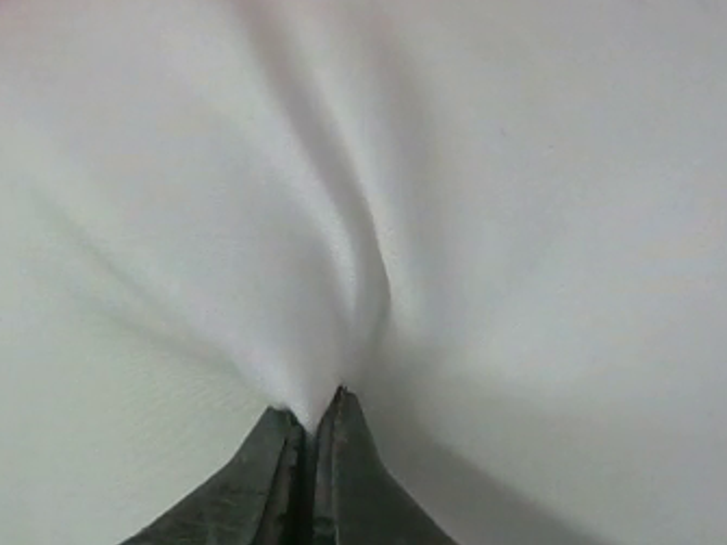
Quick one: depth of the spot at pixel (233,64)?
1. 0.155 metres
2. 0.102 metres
1
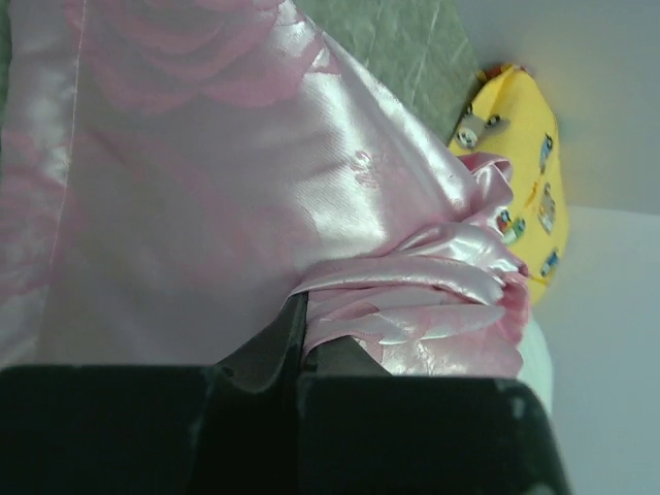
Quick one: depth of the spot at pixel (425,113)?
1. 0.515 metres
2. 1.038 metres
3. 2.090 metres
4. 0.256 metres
1
